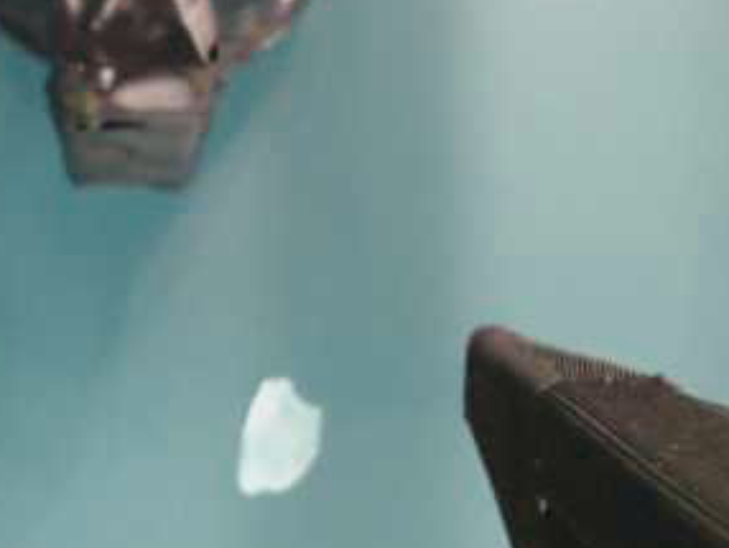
Prompt: Compute the norm of the vector from the surface at <562, 251> to the surface at <630, 268>. Report lengths in cm.
Response: Measured in 3D, the distance from the surface at <562, 251> to the surface at <630, 268> is 1 centimetre.

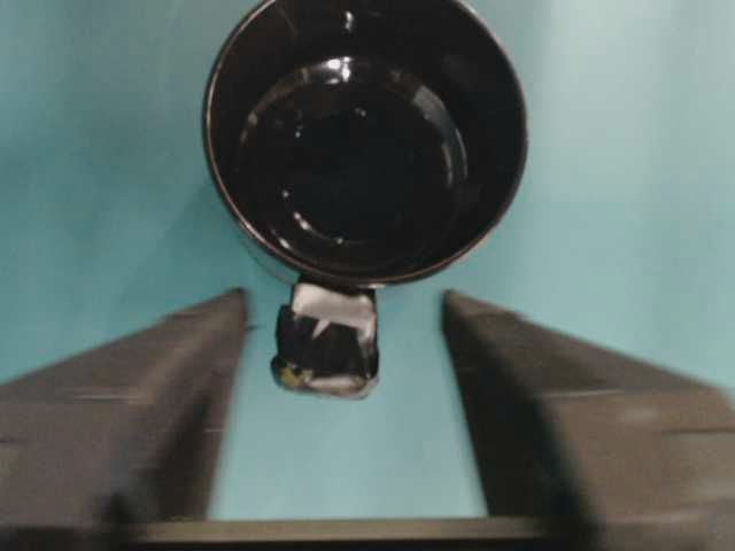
Prompt: Compute the norm of the vector from the surface at <722, 271> to the surface at <332, 501>. Report lengths in cm.
Response: Measured in 3D, the distance from the surface at <722, 271> to the surface at <332, 501> is 14 centimetres.

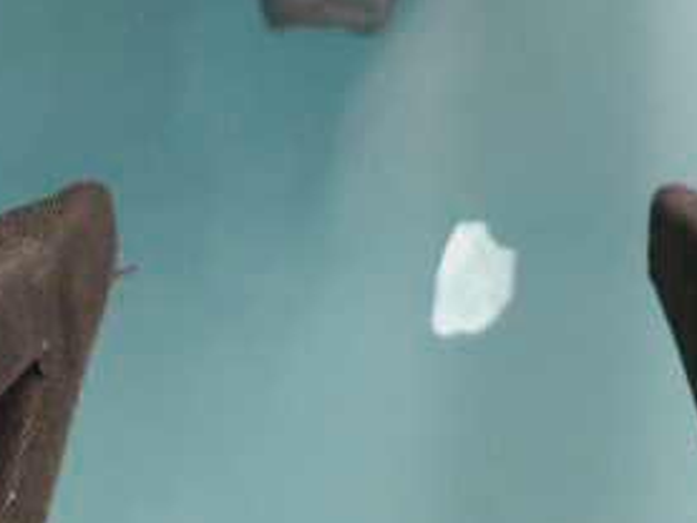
Prompt: Compute the norm of the vector from the surface at <451, 478> to the surface at <215, 28>. Report lengths in cm.
Response: Measured in 3D, the distance from the surface at <451, 478> to the surface at <215, 28> is 8 centimetres.

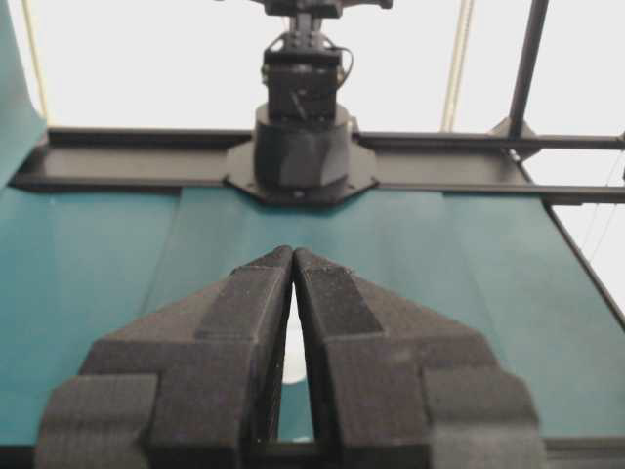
Prompt: Compute the norm of the vector from the surface at <521, 332> to the surface at <238, 57>. Report lengths in cm.
Response: Measured in 3D, the distance from the surface at <521, 332> to the surface at <238, 57> is 75 centimetres.

